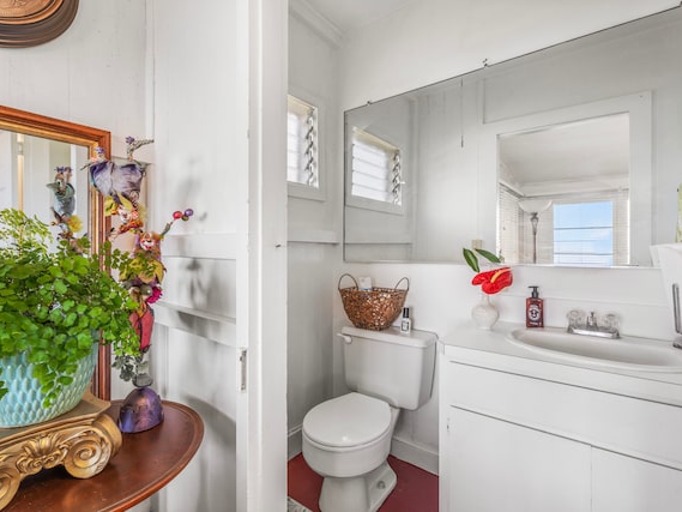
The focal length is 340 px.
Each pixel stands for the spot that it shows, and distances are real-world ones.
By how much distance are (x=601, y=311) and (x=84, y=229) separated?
201cm

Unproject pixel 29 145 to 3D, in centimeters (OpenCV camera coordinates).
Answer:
(-96, -34, 103)

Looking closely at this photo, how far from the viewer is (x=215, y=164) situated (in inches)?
41.6

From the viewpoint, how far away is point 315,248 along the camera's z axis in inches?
82.2

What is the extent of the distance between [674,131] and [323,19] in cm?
182

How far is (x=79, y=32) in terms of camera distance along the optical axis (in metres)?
1.14

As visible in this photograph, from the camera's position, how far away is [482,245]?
5.71ft

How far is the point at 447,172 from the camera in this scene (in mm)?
1876

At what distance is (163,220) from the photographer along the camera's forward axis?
127 cm

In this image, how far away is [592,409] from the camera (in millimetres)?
1075

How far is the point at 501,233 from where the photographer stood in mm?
1680

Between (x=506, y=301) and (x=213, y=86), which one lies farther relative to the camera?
(x=506, y=301)

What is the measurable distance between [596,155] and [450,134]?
0.67m

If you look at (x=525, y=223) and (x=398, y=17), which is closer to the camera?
(x=525, y=223)

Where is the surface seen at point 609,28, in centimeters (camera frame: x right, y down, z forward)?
(110, -94, 143)

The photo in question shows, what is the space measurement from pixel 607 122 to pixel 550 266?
634 millimetres

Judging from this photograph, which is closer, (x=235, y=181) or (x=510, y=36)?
(x=235, y=181)

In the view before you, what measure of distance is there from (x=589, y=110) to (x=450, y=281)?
0.95 m

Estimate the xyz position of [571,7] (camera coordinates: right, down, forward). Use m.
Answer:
(1.00, -1.08, 1.51)

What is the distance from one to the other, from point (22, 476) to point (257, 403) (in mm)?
460

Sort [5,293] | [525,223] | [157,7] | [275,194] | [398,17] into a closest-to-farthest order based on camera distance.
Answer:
[5,293] → [275,194] → [157,7] → [525,223] → [398,17]

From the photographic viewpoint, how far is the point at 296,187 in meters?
1.96

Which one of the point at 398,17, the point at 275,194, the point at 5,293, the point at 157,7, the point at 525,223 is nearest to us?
the point at 5,293
